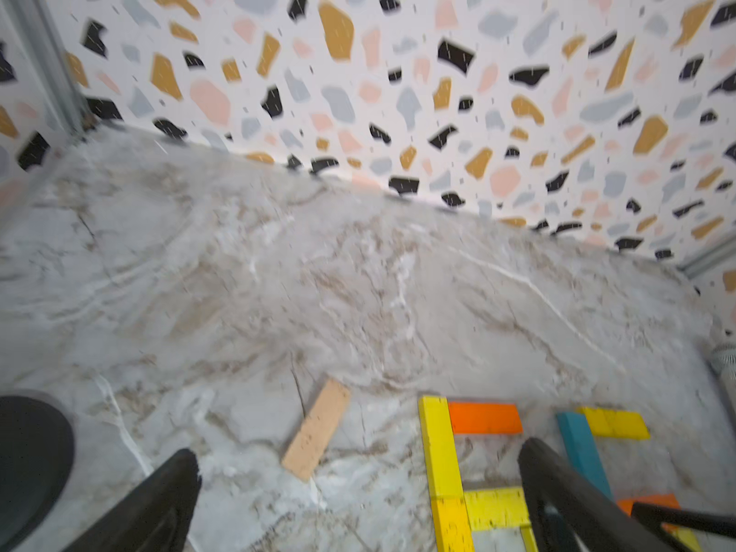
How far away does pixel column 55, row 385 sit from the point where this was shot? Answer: About 25.3 cm
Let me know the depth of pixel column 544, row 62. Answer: About 43.6 cm
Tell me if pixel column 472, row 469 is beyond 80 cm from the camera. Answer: No
